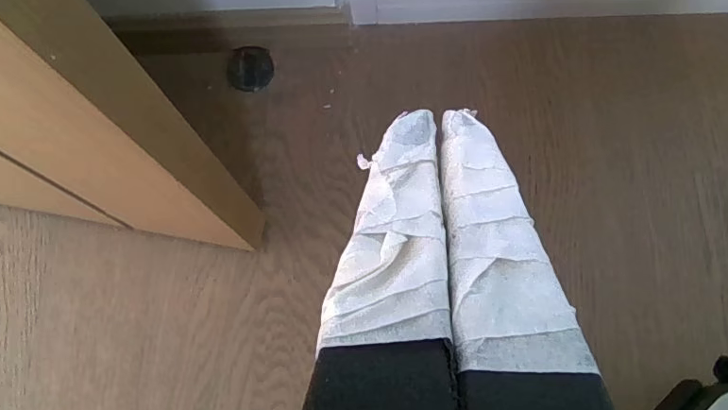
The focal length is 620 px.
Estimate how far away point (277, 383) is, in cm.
69.1
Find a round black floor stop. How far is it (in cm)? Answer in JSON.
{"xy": [251, 65], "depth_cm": 81.8}
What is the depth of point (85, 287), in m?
0.73
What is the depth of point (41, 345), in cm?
71.4
